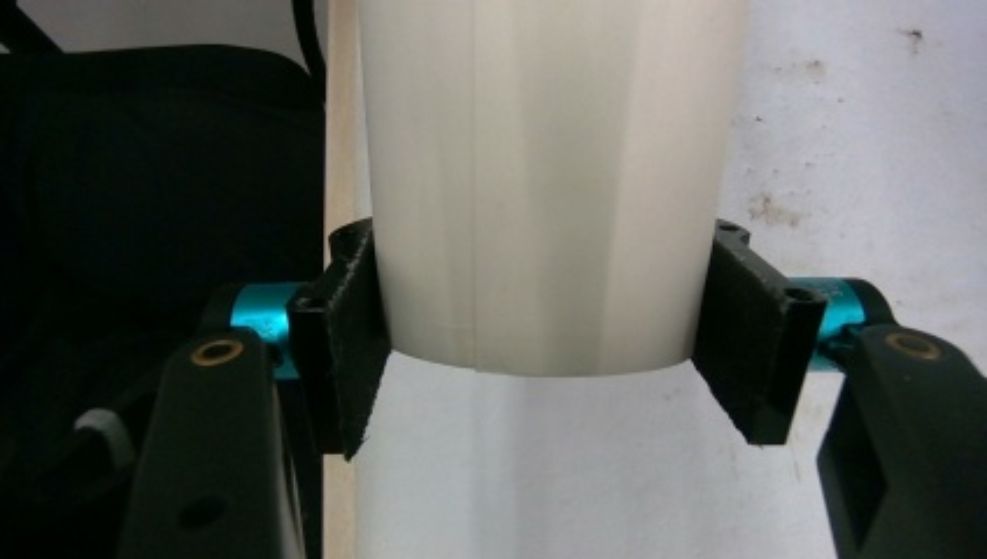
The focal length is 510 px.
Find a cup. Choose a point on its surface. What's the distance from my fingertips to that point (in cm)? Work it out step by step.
Where the fingertips would meet: pixel (532, 308), depth ≈ 11.2 cm
Cup: pixel (548, 175), depth ≈ 7.1 cm
Forward = object depth - fingertip depth = 7.1 - 11.2 = -4.1 cm
Right of the fingertips ≈ -0.1 cm
Down from the fingertips ≈ -2.1 cm
Total distance = √(forward² + right² + down²) = √((-4.1)² + (-0.1)² + (-2.1)²) = 4.6 cm
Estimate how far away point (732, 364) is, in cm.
8.3
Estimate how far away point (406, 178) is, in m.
0.077
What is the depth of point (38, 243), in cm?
35.5
